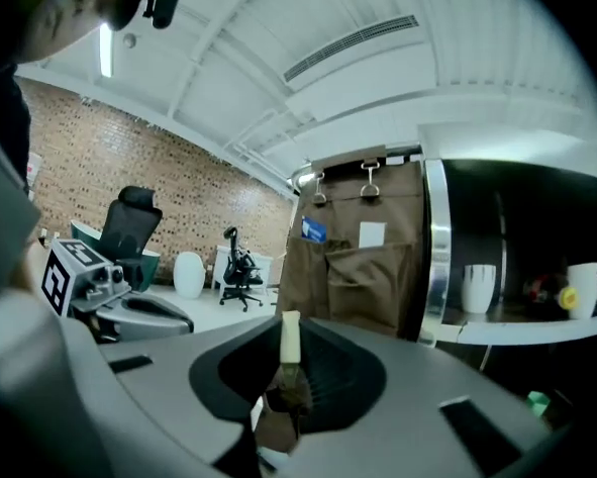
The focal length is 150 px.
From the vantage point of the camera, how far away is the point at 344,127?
201.4cm

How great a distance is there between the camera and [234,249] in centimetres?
205.3

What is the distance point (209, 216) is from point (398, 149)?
2.914 metres

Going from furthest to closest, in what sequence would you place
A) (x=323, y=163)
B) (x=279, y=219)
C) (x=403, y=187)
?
(x=279, y=219) → (x=323, y=163) → (x=403, y=187)

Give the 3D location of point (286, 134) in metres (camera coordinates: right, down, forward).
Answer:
(-0.189, -1.710, 2.214)

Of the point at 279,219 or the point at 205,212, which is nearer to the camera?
the point at 205,212

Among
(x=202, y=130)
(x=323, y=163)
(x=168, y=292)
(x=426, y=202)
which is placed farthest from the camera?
(x=202, y=130)

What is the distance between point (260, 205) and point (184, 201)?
62.39 inches

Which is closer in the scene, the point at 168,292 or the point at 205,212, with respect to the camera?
the point at 168,292

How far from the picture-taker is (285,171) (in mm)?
3403

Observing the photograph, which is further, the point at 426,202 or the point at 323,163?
the point at 323,163

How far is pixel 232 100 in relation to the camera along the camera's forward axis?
5.140ft

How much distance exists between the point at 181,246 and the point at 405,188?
288.2 cm

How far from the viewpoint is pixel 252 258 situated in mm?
2309

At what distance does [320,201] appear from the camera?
308mm

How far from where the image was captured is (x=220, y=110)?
5.646ft

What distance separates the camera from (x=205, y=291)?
2.313 metres

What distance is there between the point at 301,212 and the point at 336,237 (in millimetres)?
126

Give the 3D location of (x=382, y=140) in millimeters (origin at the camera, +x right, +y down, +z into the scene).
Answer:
(1404, -1620, 2108)

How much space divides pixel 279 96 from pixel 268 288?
3.624m

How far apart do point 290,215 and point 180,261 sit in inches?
111.22

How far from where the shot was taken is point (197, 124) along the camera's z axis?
1.928m

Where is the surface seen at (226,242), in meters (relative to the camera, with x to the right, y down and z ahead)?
(-1.393, 0.061, 2.793)
